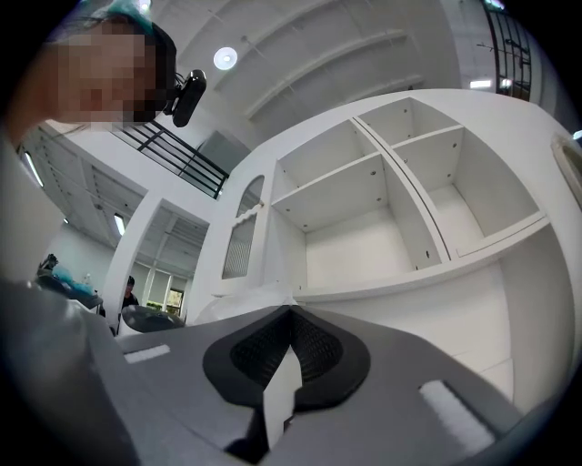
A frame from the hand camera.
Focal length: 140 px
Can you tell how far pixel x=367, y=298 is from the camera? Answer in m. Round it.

Approx. 0.38 metres.

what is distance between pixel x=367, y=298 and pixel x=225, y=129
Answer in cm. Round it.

Approx. 400 centimetres.

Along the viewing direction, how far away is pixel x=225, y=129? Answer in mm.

Approx. 2655 millimetres.

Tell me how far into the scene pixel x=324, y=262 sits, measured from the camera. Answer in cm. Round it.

Approx. 54 centimetres.

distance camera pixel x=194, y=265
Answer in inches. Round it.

Approx. 157 inches.

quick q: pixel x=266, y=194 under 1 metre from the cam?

Yes.

